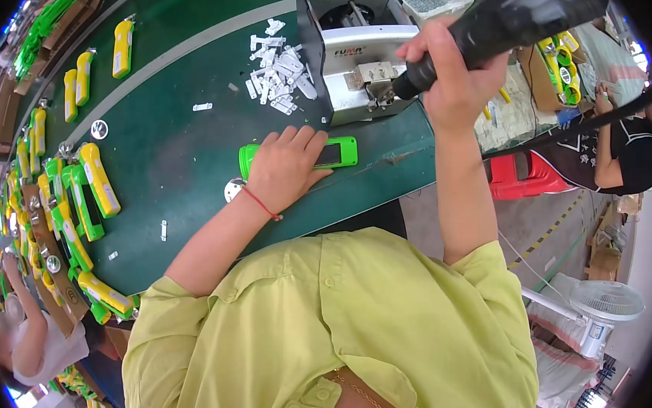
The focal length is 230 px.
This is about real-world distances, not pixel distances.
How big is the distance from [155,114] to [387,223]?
1.707 ft

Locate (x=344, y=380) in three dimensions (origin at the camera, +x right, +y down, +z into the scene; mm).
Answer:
(18, 150, 157)

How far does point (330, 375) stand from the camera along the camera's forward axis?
164mm

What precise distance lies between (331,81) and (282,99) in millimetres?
104

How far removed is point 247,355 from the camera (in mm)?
163

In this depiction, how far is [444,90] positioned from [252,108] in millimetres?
291

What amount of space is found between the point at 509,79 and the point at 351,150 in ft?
1.482

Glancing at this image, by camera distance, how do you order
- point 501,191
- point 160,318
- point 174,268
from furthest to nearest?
point 501,191 > point 174,268 > point 160,318

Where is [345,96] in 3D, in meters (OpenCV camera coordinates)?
(0.025, -0.134, 0.270)

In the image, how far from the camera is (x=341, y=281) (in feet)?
0.772

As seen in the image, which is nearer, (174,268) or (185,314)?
(185,314)

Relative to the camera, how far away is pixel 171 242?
340mm

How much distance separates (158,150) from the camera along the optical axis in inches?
12.76

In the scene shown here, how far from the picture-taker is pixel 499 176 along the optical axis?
983 millimetres

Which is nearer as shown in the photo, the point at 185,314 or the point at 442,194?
the point at 185,314

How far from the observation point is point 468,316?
183mm

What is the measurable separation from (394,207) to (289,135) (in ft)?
1.131

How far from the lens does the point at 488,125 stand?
0.365 m

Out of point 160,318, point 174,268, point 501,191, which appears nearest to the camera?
point 160,318

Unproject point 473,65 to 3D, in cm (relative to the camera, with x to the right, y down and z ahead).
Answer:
(10.8, -10.1, 12.2)

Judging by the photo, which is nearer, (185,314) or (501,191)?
(185,314)

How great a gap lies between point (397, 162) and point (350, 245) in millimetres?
158

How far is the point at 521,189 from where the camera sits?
0.831m
